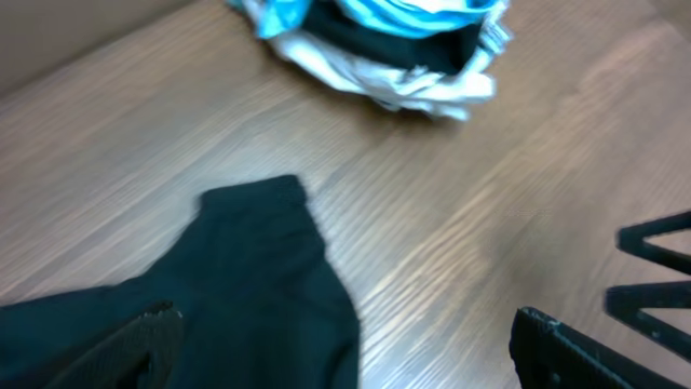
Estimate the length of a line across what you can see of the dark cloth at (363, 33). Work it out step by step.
Physical span ≈ 16.0 cm
Endpoints: (303, 24), (473, 51)
Apparent span = √((473 - 303)² + (51 - 24)²) = 172 px
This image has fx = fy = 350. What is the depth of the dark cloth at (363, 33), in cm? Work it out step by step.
Depth = focal length × physical span / apparent span = 350 × 16.0 / 172 = 32.6 cm
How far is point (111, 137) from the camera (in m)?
0.339
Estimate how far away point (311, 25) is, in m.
0.314
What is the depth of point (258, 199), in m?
0.351
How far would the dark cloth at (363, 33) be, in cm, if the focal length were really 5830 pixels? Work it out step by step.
Depth = focal length × physical span / apparent span = 5830 × 16.0 / 172 = 542.3 cm
